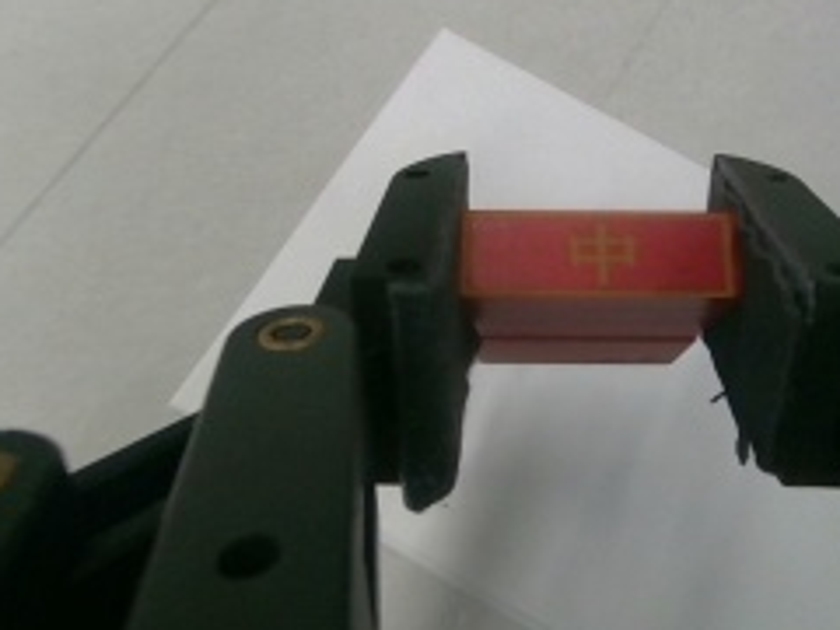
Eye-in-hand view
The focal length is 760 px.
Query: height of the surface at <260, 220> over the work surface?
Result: 0.0 cm
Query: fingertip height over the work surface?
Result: 5.7 cm
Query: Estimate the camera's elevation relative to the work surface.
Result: 15.7 cm
